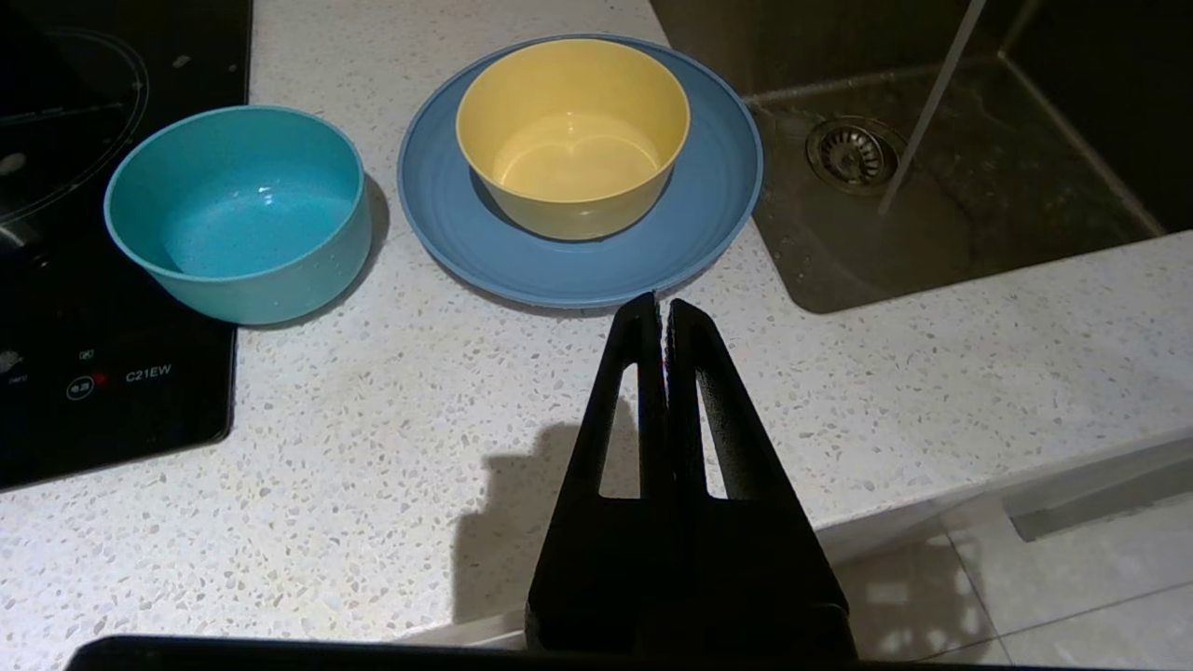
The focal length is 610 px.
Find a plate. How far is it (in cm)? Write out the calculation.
Position in the image: (553, 273)
Edges: (398, 171), (761, 171)
Size in the image = 761 - 398 = 363 px
Real size: about 20.1 cm
Depth = focal length * real size / size in the image = 610 * 20.1 / 363 = 33.8 cm
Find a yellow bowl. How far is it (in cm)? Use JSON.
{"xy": [573, 115], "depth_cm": 38.1}
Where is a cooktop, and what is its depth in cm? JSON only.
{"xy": [117, 360], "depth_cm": 30.8}
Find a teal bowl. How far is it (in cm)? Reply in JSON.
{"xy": [234, 201], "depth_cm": 34.6}
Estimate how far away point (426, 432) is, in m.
0.30
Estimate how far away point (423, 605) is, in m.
0.26
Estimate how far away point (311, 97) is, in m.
0.41
